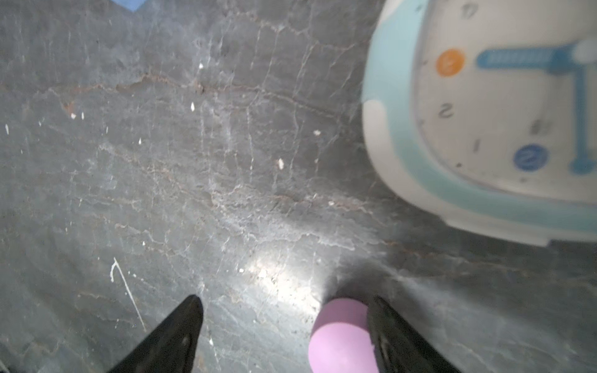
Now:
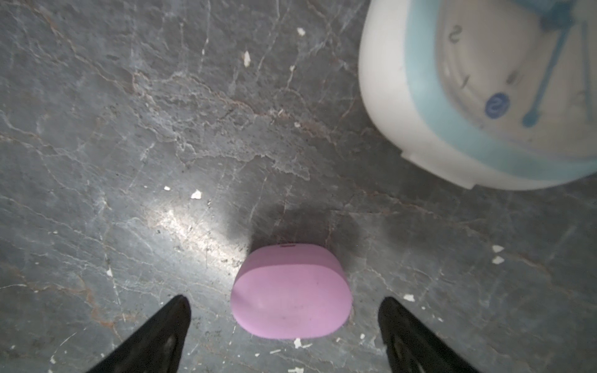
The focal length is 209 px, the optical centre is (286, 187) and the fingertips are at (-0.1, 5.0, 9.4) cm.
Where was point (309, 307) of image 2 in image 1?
out of view
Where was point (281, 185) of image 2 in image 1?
[330, 257]
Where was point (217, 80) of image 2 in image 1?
[263, 184]
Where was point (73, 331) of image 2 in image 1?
out of view
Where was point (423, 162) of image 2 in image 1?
[465, 225]
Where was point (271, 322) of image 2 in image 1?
out of view
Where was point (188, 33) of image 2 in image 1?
[240, 158]
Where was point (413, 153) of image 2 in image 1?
[448, 219]
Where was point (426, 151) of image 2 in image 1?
[459, 217]
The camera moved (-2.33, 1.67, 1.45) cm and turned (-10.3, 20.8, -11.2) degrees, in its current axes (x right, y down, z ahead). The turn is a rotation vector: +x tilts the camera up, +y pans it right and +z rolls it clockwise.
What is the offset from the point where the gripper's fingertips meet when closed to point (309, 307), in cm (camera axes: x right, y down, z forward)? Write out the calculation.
In image 1: out of view, so can't triangulate
Estimated depth ≈ 9.8 cm
Right of the camera ≈ 1.1 cm
Down from the camera ≈ 5.3 cm
Offset = (right, down, depth) − fingertips = (1.1, 5.3, 9.8) − (-0.1, 5.0, 9.4) = (1.2, 0.3, 0.4) cm
Between the fingers? yes
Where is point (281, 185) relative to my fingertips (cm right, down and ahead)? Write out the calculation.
In image 1: (330, 257)
Lens distortion: small
Without the rotation = (330, 257) rotated by (10.3, -20.8, 11.2) degrees = (243, 217)
Shift in x = 243 − 281 = -38 px
Pixels from centre = 243 − 286 = -43 px
Depth = (focal length × move right − pixels from centre × move ahead) ÷ shift = (209 × (-2.33) − (-43) × 1.45) ÷ (-38) = (-486.97 − (-62.35)) ÷ (-38) = -424.62 ÷ (-38) = 11.2 cm
Right of the camera = (x − centre x) × depth ÷ focal length = (281 − 286) × 11.2 ÷ 209 = -0.3 cm
Down from the camera = (y − centre y) × depth ÷ focal length = (185 − 187) × 11.2 ÷ 209 = -0.1 cm
Offset = (right, down, depth) − fingertips = (-0.3, -0.1, 11.2) − (-0.1, 5.0, 9.4) = (-0.2, -5.1, 1.8) cm
Between the fingers? no
